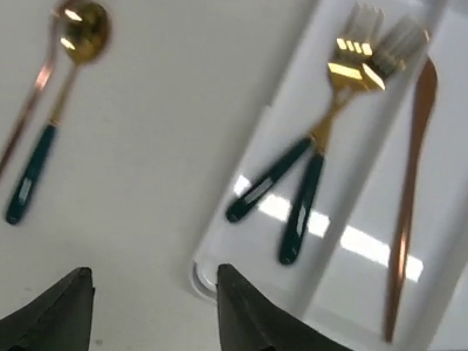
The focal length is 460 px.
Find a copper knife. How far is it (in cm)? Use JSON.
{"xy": [407, 213], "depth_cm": 32.9}
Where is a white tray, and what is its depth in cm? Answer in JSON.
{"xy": [324, 307], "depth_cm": 33.4}
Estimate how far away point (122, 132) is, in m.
0.36
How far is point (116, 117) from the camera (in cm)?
36.5
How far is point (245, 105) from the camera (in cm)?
35.5
